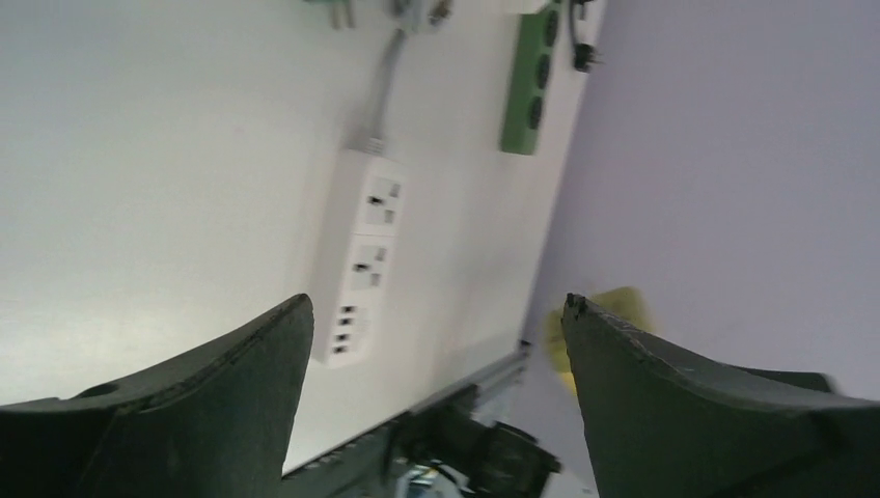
[request] From the camera's view, which side of the green power strip seen at (539, 25) should I push, right or left, to slide it toward the white power strip seen at (364, 199)?
[reply] right
[request] Suppose the picture is mirrored top-to-bottom. Is the white power strip seen at (364, 199) then to the right or left of the green power strip seen at (539, 25)?
[reply] left
